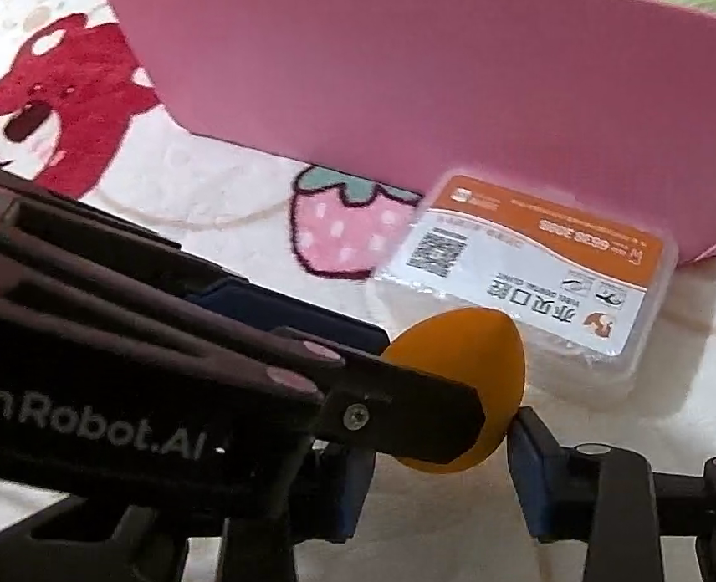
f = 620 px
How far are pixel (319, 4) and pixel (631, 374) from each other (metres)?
Close to 0.152 metres.
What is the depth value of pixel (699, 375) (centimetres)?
Estimated at 17.6 centimetres.
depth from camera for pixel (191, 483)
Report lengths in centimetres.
It's 6.7 centimetres away.
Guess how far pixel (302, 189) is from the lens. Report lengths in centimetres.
I'd say 27.3 centimetres.
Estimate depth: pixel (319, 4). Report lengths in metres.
It's 0.192 metres away.
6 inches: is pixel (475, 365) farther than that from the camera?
No
